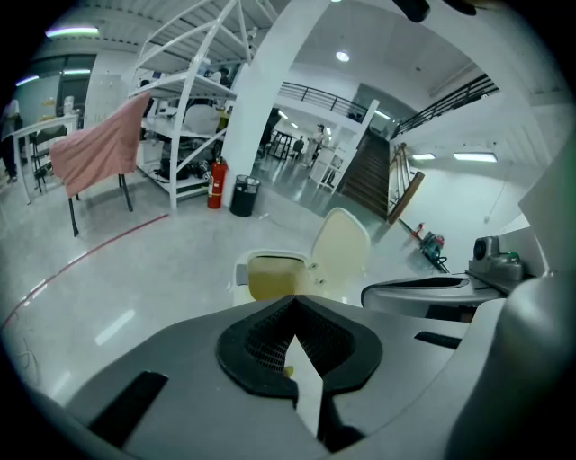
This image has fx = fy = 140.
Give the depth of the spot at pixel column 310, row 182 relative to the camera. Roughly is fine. 229 centimetres
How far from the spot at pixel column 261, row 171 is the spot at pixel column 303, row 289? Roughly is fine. 163 centimetres
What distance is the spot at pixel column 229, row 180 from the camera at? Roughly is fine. 114 centimetres
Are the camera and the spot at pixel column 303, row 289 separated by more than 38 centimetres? yes
